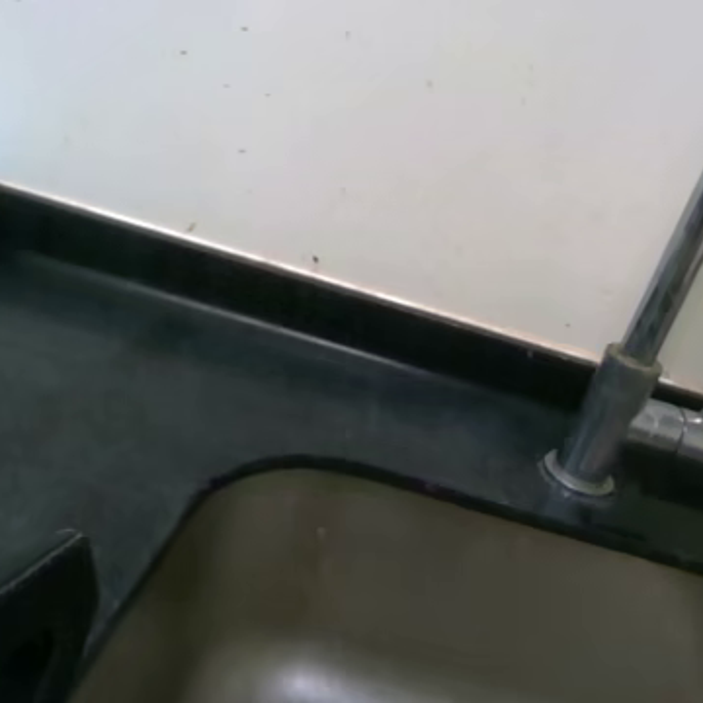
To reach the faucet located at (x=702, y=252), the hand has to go right.
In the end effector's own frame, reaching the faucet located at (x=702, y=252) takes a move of 171 mm right, 49 mm down and 298 mm forward.
